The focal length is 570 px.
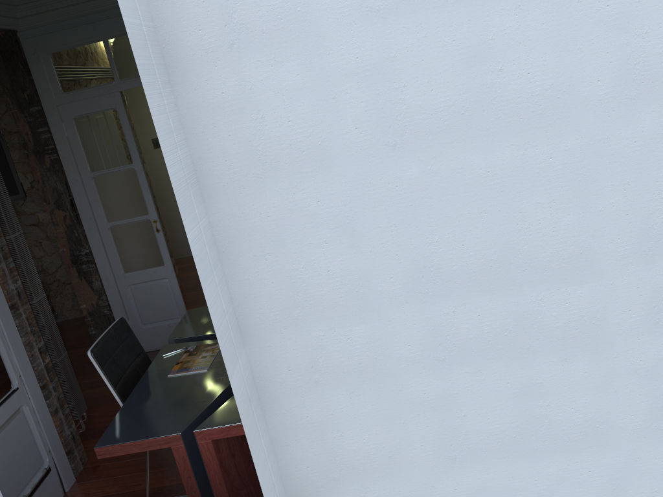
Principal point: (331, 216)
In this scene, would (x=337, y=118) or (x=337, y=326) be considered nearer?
(x=337, y=118)

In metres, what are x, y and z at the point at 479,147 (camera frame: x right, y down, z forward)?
(0.40, -0.19, 1.56)

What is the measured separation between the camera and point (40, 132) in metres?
4.55

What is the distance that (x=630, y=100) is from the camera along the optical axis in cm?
151

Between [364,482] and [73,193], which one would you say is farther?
[73,193]

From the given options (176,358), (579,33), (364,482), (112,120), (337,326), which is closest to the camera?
(579,33)

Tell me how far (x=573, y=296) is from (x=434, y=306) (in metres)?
0.40

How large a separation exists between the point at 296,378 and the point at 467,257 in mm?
641

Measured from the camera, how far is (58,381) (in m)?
3.45

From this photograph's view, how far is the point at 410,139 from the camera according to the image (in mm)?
1563

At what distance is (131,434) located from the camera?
2526 millimetres

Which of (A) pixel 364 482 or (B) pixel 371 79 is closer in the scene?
(B) pixel 371 79

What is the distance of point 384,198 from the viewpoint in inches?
63.4

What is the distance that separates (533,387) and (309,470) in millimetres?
756

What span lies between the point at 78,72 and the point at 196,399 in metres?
2.92

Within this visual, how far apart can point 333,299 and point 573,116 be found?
2.74 ft

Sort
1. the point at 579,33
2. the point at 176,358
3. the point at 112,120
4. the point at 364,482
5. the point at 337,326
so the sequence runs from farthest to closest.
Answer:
the point at 112,120, the point at 176,358, the point at 364,482, the point at 337,326, the point at 579,33

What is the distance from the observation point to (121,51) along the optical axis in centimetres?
436

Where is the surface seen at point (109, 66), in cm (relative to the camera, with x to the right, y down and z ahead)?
(-170, -115, 439)

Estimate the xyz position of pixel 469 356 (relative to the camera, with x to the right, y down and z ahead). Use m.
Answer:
(0.42, 0.42, 1.72)

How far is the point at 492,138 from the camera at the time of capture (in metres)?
1.55

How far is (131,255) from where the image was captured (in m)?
4.79

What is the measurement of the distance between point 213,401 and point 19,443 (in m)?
1.23
